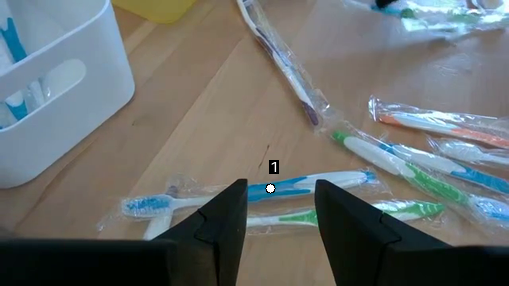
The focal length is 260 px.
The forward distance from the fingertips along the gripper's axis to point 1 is 6 cm.
